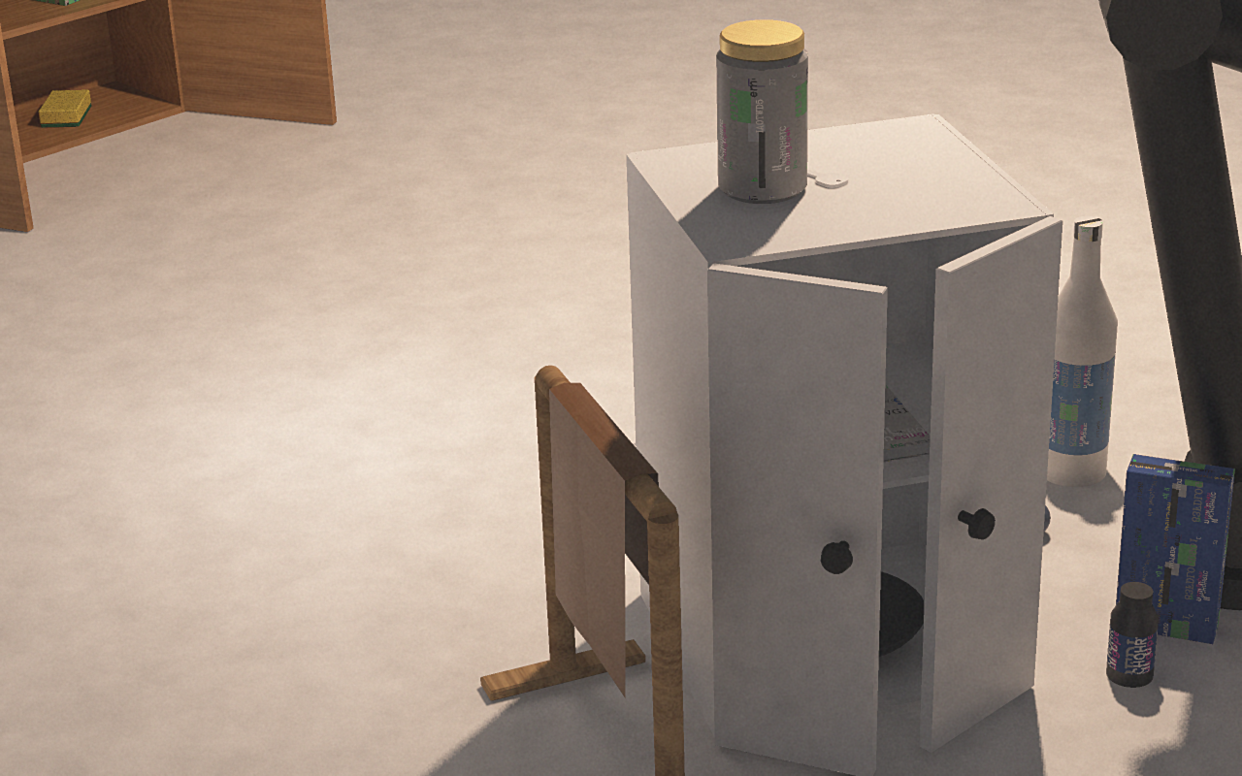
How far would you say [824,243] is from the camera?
189.9 cm

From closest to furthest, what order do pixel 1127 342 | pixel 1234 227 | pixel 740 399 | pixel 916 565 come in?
pixel 740 399
pixel 1234 227
pixel 916 565
pixel 1127 342

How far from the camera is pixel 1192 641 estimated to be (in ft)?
7.250

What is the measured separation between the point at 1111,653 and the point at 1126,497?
15.0 cm

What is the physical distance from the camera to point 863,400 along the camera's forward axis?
1.857 m

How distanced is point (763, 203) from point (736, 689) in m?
0.440

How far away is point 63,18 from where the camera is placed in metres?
3.444

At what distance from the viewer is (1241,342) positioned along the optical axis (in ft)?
7.081

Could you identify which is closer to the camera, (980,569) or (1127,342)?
(980,569)

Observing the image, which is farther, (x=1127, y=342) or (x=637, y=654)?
(x=1127, y=342)

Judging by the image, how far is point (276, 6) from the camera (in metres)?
3.510

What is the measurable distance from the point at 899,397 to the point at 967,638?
25.4 centimetres

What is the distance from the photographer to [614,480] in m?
1.871

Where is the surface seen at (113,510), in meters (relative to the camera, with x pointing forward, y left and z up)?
(2.507, 0.565, -0.136)

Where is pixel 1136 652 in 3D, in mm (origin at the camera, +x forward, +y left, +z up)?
(2126, -486, -249)

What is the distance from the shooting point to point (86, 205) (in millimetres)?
3312

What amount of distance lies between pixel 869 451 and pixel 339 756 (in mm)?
589

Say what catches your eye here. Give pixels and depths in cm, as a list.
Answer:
- key (829, 178): 201.9 cm
- jar (762, 111): 193.5 cm
